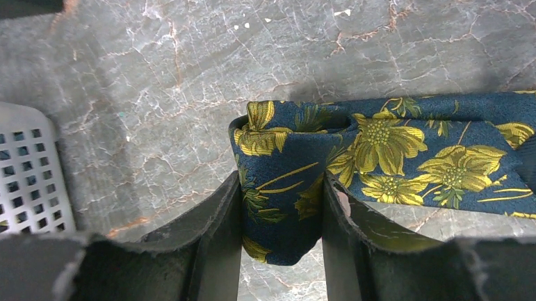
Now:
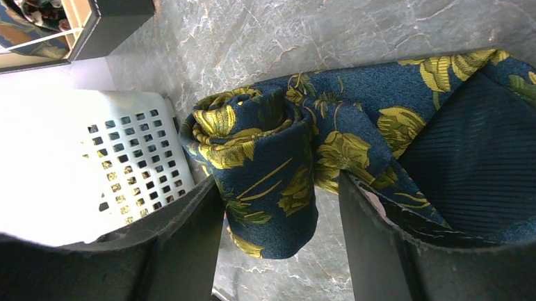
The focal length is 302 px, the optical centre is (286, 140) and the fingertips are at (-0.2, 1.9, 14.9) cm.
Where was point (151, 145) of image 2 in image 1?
[30, 176]
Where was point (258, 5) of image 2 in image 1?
[256, 42]
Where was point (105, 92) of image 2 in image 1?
out of view
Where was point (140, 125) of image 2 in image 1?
[18, 148]
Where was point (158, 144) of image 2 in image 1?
[40, 175]
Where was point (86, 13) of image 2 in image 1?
out of view
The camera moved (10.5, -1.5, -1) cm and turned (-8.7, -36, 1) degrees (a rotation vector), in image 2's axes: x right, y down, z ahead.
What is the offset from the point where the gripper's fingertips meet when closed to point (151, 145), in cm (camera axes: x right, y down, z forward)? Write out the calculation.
Same point in image 1: (30, 176)
Lens distortion: small
With the camera's turn undone = (30, 176) rotated by (8.7, 36, -1) degrees = (264, 128)
Disparity in x = 264 - 151 = 113 px
Pixels from centre = 264 - 286 = -22 px
Depth = (focal length * move right - pixels from centre * move ahead) / disparity = (302 * 10.5 - (-22) * (-1)) / 113 = (3171 - 22) / 113 = 3149 / 113 = 27.9 cm
Right of the camera = (x - centre x) * depth / focal length = (151 - 286) * 27.9 / 302 = -12.5 cm
Down from the camera = (y - centre y) * depth / focal length = (145 - 140) * 27.9 / 302 = 0.5 cm
Offset = (right, down, depth) - fingertips = (-12.5, 0.5, 27.9) - (-0.2, 1.9, 14.9) = (-12.3, -1.4, 13.0) cm
Would closing now pinch that exact spot? no
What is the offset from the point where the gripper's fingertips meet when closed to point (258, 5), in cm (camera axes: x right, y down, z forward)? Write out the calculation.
Same point in image 1: (256, 42)
Lens distortion: small
With the camera's turn undone = (256, 42) rotated by (8.7, 36, -1) degrees = (466, -35)
Disparity in x = 466 - 258 = 208 px
Pixels from centre = 466 - 286 = 180 px
Depth = (focal length * move right - pixels from centre * move ahead) / disparity = (302 * 10.5 - 180 * (-1)) / 208 = (3171 - (-180)) / 208 = 3351 / 208 = 16.1 cm
Right of the camera = (x - centre x) * depth / focal length = (258 - 286) * 16.1 / 302 = -1.5 cm
Down from the camera = (y - centre y) * depth / focal length = (5 - 140) * 16.1 / 302 = -7.2 cm
Offset = (right, down, depth) - fingertips = (-1.5, -7.2, 16.1) - (-0.2, 1.9, 14.9) = (-1.3, -9.1, 1.2) cm
Would closing now pinch that exact spot? no
